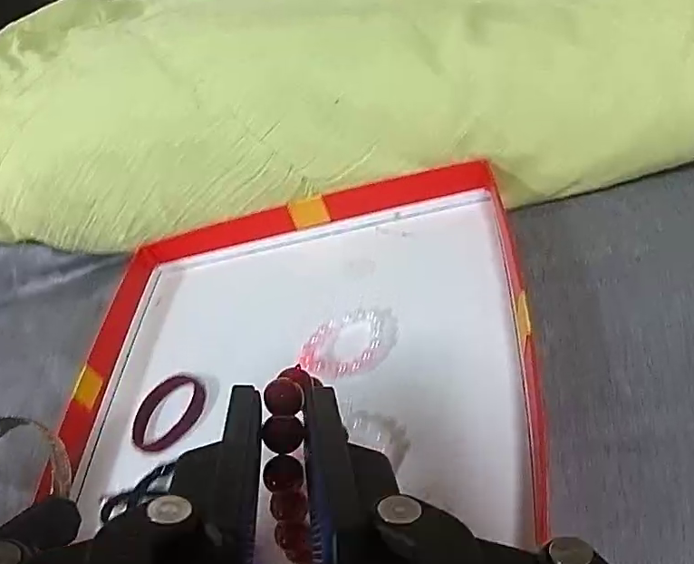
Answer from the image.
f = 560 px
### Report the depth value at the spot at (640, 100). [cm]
It's 29.1 centimetres away.

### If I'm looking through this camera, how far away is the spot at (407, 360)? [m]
0.286 metres.

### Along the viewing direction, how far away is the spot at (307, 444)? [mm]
I'd say 108 millimetres.

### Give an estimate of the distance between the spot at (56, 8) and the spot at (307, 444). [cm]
Estimated: 59.7 centimetres.

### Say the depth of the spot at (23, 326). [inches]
The camera is 18.5 inches from the spot at (23, 326).

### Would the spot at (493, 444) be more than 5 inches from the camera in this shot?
Yes

